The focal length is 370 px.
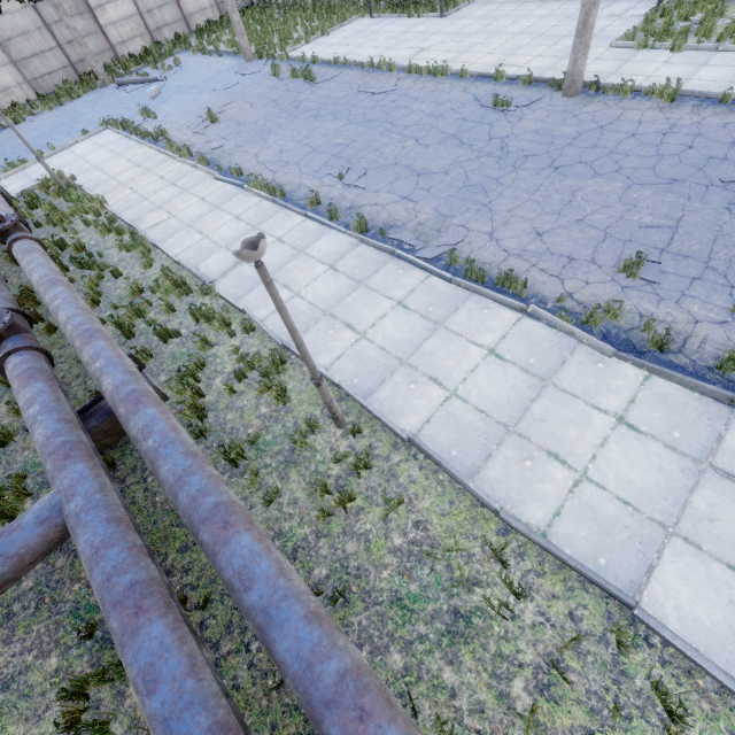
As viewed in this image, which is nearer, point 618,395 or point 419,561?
point 419,561

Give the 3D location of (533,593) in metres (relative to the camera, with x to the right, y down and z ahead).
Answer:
(1.83, 2.49, 4.06)

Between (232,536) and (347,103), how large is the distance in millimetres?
15121

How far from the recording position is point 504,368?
5801mm

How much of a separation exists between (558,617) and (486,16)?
22.9 metres

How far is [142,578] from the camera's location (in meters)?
3.73

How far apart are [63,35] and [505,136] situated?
3005 centimetres

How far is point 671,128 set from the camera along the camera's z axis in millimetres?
8867

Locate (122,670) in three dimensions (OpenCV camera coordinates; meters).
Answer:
(-2.83, 3.49, 4.23)

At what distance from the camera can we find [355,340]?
6703 millimetres

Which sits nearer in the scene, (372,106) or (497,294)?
(497,294)

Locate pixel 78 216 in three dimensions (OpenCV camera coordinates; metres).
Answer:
(-9.46, -4.94, 12.03)

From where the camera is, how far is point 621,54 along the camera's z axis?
38.7 feet

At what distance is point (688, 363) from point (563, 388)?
5.86ft

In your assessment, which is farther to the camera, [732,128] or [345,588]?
[732,128]

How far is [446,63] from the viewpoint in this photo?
14172mm

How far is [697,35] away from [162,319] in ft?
58.9

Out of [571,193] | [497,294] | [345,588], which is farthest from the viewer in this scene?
[571,193]

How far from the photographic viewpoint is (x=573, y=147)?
913cm

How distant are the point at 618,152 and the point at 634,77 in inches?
172

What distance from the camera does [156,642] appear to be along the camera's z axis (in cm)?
331

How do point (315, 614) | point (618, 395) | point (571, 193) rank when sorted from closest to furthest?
point (315, 614)
point (618, 395)
point (571, 193)

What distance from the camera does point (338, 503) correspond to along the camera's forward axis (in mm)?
4902
